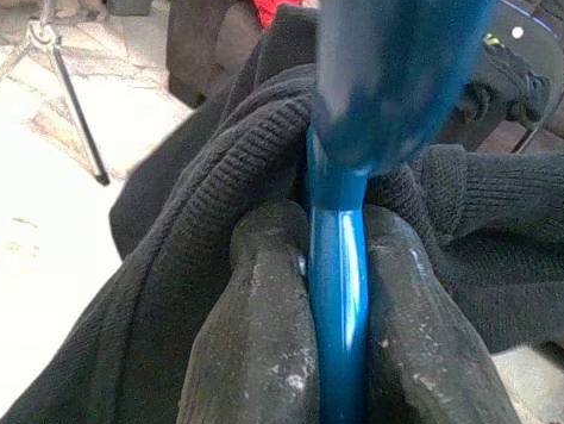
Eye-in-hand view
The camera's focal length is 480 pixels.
So how far away from us is the spot at pixel [453, 322] in this picture?
A) 6.3 centimetres
B) 10.2 centimetres
A) 6.3 centimetres
For this image, is the spot at pixel [123, 272] less than 30 centimetres away from the camera?
A) No
B) Yes
B) Yes
How far off is the spot at pixel [187, 299] from whoever took this picture?
A) 3.6 centimetres
B) 6.1 centimetres
C) 10.2 centimetres
D) 17.3 centimetres
C) 10.2 centimetres
Do you think the spot at pixel [381, 218] or the spot at pixel [414, 54] is closer to the camera?
A) the spot at pixel [414, 54]
B) the spot at pixel [381, 218]
A) the spot at pixel [414, 54]
